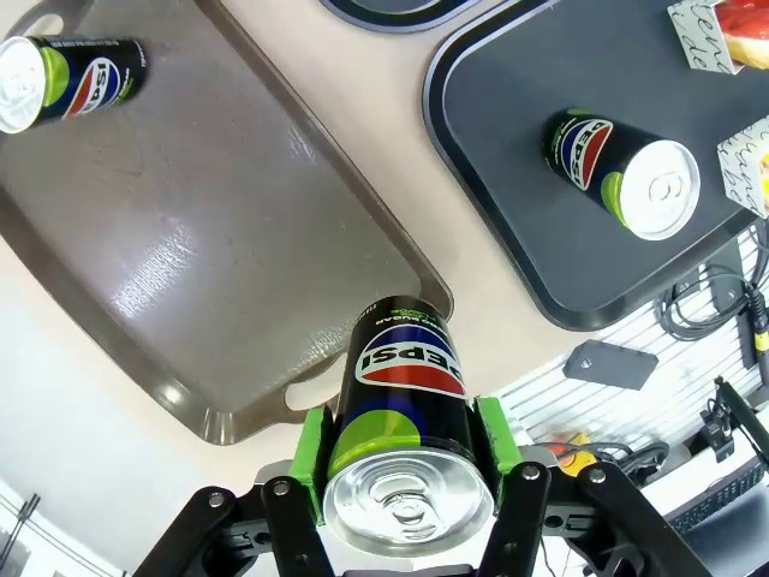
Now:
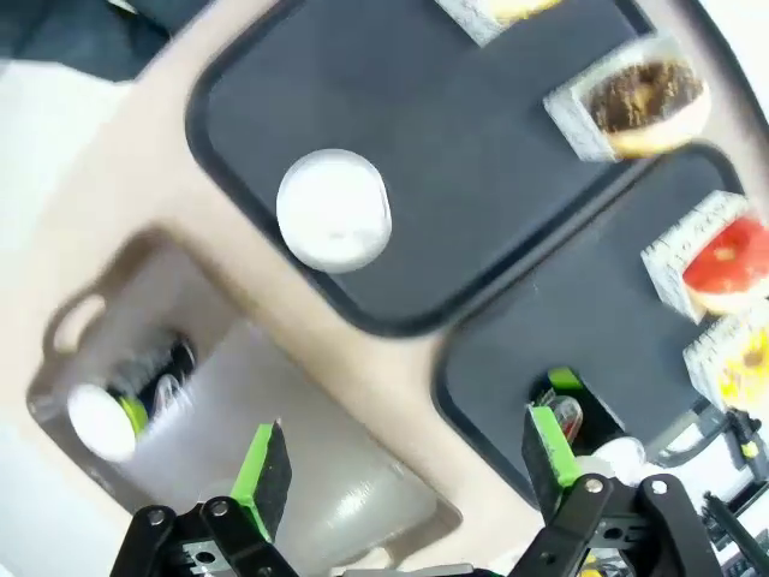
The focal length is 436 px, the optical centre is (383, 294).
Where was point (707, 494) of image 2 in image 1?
[718, 380]
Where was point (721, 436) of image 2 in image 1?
[735, 319]
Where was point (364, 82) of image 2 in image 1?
out of view
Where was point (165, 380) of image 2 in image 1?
[103, 63]
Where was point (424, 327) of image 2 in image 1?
[419, 26]
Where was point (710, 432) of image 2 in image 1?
[725, 309]
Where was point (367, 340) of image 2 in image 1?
[348, 41]
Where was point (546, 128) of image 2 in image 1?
out of view
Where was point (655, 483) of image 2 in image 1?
on the gripper
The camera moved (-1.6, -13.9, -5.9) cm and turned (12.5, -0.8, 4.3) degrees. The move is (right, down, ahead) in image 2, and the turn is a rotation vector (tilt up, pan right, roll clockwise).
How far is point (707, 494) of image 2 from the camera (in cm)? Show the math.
Same point in image 1: (718, 380)
Lens distortion: too large to triangulate
Depth by eye ~ 51.8 cm
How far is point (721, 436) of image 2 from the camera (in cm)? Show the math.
Same point in image 1: (735, 319)
Lens distortion: too large to triangulate
Depth by eye ~ 57.5 cm
